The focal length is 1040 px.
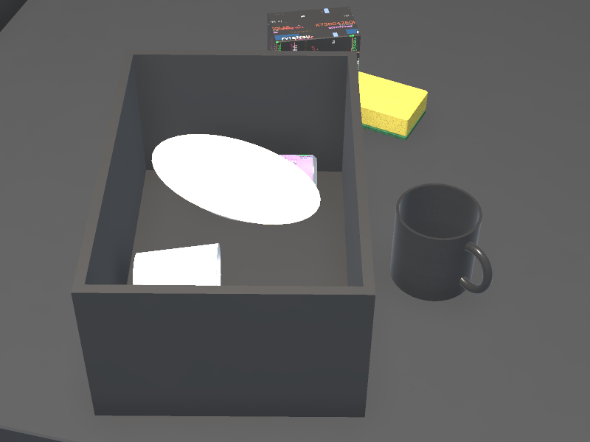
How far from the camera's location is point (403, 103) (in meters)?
1.328

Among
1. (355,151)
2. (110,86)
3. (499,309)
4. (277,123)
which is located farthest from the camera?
(110,86)

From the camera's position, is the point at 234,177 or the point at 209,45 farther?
the point at 209,45

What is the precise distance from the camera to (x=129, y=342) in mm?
930

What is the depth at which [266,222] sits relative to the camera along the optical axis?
106.2cm

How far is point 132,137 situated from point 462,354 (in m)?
0.432

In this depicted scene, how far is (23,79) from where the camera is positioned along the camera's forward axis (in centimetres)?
142.1

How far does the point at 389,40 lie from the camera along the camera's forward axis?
1.502 meters

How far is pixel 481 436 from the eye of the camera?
98.7 centimetres

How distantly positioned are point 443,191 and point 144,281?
1.098 ft

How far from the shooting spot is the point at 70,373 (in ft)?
3.410

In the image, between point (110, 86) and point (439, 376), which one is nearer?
point (439, 376)

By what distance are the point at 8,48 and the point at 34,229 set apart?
15.58 inches

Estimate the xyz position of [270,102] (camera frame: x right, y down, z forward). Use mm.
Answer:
(-29, -138, 1205)

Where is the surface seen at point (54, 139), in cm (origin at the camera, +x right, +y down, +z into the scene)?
(-30.6, -10.4, 132.2)

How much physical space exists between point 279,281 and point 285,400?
0.181m

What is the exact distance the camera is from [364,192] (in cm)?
98.8
